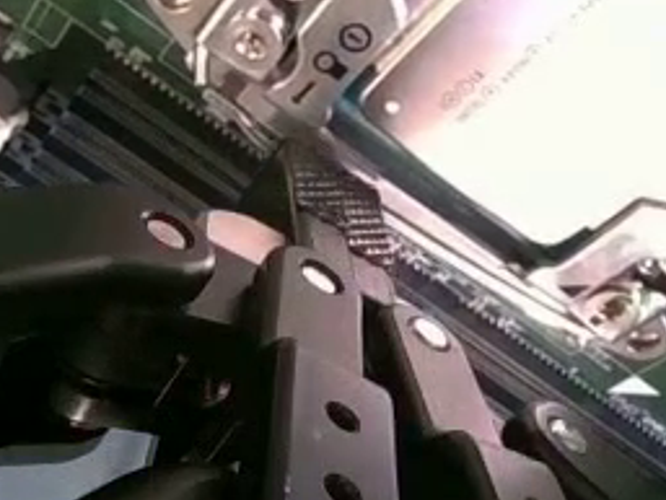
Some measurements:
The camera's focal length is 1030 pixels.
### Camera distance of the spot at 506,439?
11.9cm

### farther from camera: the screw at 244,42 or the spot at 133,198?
the screw at 244,42

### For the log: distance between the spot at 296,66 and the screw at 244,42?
0.8cm

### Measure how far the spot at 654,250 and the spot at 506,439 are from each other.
4.8cm

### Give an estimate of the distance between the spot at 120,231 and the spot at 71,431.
2.1cm

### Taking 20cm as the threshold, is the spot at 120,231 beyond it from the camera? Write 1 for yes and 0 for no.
0

